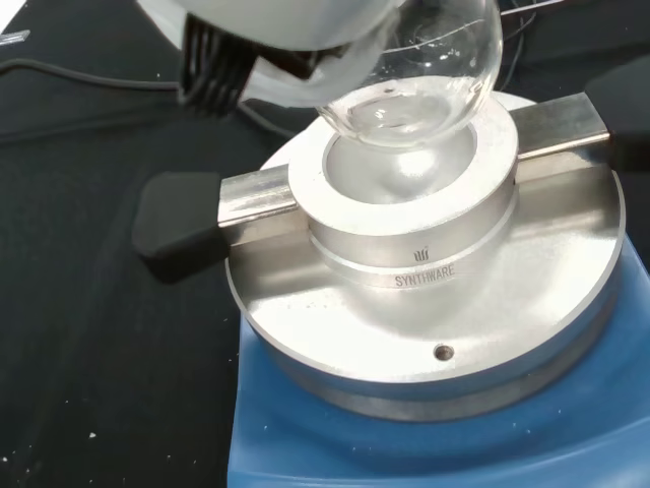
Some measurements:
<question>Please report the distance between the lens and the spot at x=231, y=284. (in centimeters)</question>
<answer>~22.4 cm</answer>
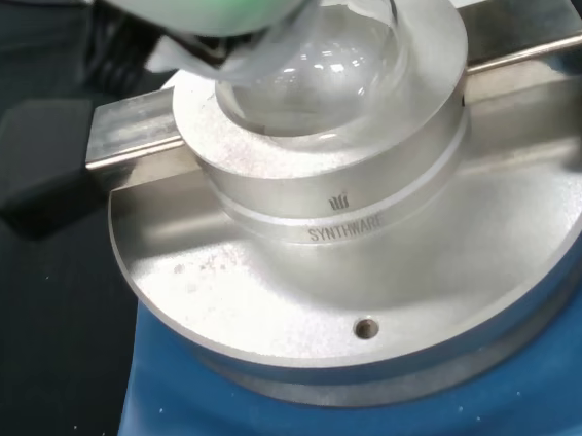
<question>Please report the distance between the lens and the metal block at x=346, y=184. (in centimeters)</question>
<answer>~14.6 cm</answer>
